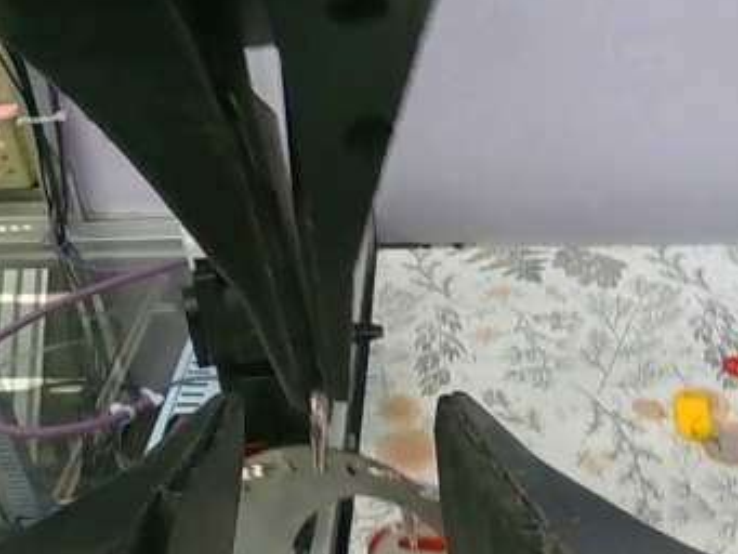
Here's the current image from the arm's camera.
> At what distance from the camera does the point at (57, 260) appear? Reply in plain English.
The distance between the lens and the point at (57, 260) is 790mm.
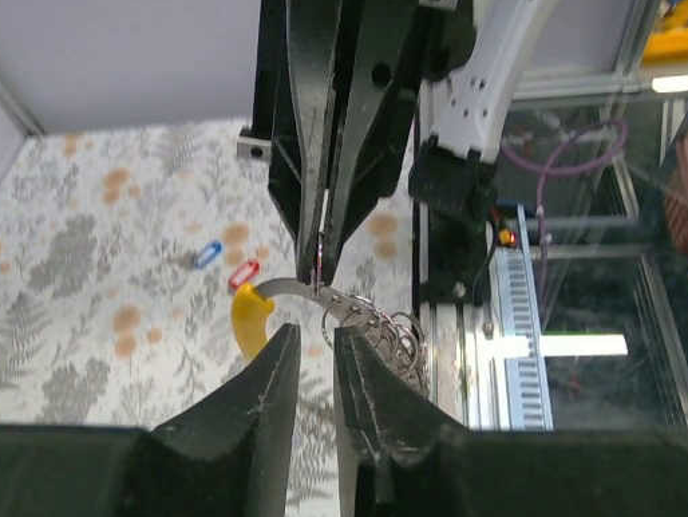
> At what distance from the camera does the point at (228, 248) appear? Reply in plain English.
The distance between the lens and the point at (228, 248) is 707mm.
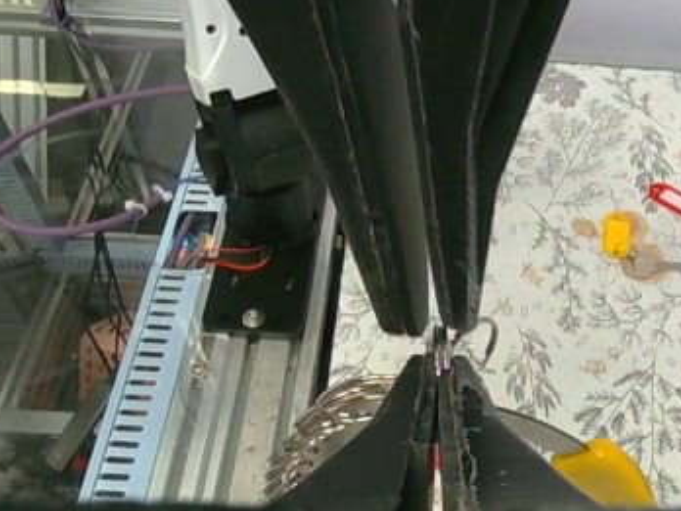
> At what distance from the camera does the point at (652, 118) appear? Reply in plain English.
The distance between the lens and the point at (652, 118) is 673mm.
